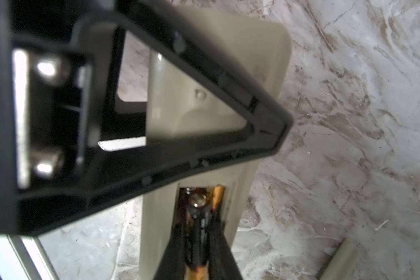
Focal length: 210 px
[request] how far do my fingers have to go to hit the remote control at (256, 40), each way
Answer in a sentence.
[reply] In the end effector's own frame, reaching the remote control at (256, 40) takes a move of 20 mm right, 79 mm up and 5 mm forward.
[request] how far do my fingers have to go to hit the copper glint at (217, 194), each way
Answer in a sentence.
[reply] In the end effector's own frame, reaching the copper glint at (217, 194) takes a move of 10 mm right, 22 mm up and 1 mm forward.
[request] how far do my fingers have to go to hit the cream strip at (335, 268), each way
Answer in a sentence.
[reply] In the end effector's own frame, reaching the cream strip at (335, 268) takes a move of 142 mm right, 133 mm down and 57 mm forward.
